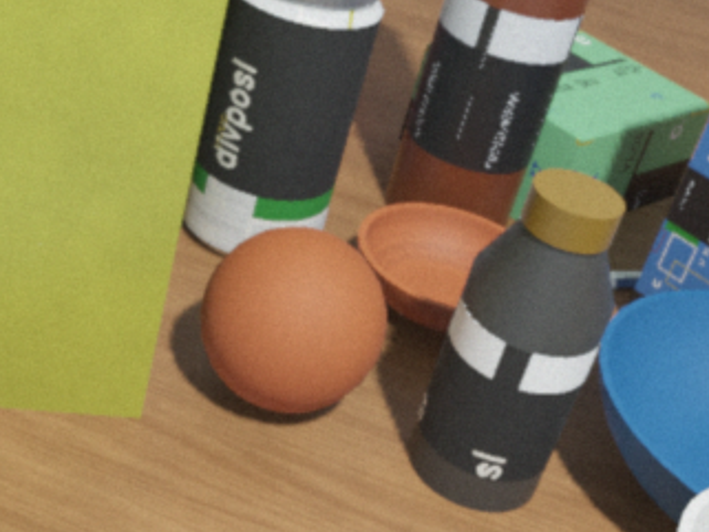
Tell me how far into the scene the jar at [283, 80] sits, measured from the camera. Tell me briefly. The jar at [283, 80] sits about 50.1 cm away.
Of point [398, 67] and point [635, 254], which has the smaller depth? Tell me briefly. Point [635, 254] is in front.
The bottle at [520, 347] from point [96, 347], distance? Tell me briefly. Looks like 14.0 cm.
am i right that point [60, 310] is further from camera than point [407, 277] Nope.
What's the distance to the bottle at [520, 347] from the camera position? Tell me briefly. 42.1 cm, roughly.
Depth reading at point [559, 248]? Tell me briefly. 41.1 cm from the camera.
Give me the range from the camera to point [208, 131]. Tell me briefly. It's 52.9 cm away.
